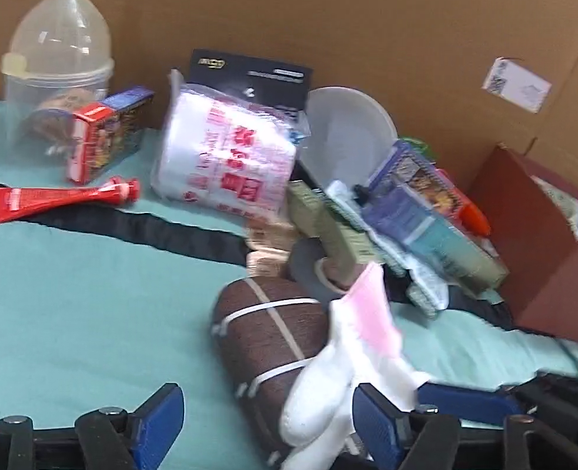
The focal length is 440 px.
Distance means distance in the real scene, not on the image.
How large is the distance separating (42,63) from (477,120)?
1.355 ft

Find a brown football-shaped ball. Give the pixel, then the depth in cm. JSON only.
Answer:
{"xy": [268, 352], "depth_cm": 20.2}

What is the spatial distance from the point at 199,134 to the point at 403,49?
215 mm

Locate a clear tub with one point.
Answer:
[62,58]

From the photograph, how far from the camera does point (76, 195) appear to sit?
10.86 inches

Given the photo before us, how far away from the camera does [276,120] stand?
0.32 metres

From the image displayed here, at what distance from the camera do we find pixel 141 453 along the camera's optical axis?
0.277ft

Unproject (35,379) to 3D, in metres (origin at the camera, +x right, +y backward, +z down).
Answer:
(-0.123, -0.177, 0.067)

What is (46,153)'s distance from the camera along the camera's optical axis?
1.021 ft

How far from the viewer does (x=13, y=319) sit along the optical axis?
0.20 meters

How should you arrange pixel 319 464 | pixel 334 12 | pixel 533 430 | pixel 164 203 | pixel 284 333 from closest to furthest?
pixel 533 430 < pixel 319 464 < pixel 284 333 < pixel 164 203 < pixel 334 12

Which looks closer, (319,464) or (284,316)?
(319,464)

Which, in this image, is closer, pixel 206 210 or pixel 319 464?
pixel 319 464

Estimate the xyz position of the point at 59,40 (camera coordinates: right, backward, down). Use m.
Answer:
(-0.168, -0.272, -0.151)

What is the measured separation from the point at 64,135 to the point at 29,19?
0.329 feet

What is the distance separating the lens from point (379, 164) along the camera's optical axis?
1.274 ft

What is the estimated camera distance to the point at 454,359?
0.30 metres

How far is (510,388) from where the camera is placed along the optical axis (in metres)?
0.19

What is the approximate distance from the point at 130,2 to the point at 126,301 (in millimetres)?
272
